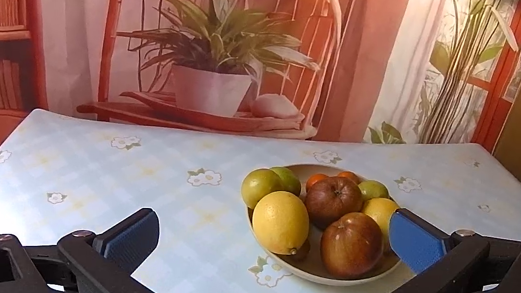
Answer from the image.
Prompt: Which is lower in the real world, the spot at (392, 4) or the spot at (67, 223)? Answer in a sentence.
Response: Of the spot at (392, 4) and the spot at (67, 223), the spot at (67, 223) is lower.

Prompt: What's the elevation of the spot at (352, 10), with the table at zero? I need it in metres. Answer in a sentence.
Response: Measured up from the table, the spot at (352, 10) is at 0.21 m.

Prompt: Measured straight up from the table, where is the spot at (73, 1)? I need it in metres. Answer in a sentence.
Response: Relative to the table, the height of the spot at (73, 1) is 0.17 m.

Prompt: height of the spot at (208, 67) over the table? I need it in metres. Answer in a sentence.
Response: The spot at (208, 67) is 0.07 m above the table.

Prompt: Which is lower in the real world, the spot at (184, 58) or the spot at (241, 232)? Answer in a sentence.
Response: The one that's lower is the spot at (241, 232).

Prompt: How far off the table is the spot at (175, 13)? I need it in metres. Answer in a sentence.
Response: Measured up from the table, the spot at (175, 13) is at 0.16 m.

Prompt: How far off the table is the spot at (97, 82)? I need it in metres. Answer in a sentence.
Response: The spot at (97, 82) is 0.02 m above the table.

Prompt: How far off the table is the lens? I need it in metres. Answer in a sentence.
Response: The camera is 0.29 m above the table.

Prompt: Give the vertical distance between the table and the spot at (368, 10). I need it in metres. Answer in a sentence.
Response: Relative to the table, the height of the spot at (368, 10) is 0.21 m.

